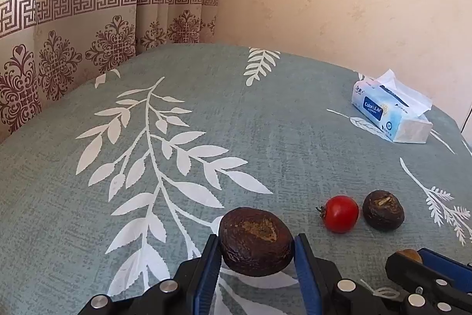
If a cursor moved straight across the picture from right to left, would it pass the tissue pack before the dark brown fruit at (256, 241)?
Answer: Yes
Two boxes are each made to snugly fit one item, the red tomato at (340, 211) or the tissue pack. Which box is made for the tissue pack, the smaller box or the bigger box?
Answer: The bigger box
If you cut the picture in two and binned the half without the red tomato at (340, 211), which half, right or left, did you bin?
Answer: Left
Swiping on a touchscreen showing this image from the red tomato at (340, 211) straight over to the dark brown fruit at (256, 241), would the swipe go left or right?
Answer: Left
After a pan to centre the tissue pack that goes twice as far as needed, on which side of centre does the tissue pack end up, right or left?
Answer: Left
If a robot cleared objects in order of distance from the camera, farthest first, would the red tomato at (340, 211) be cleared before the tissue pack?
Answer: No
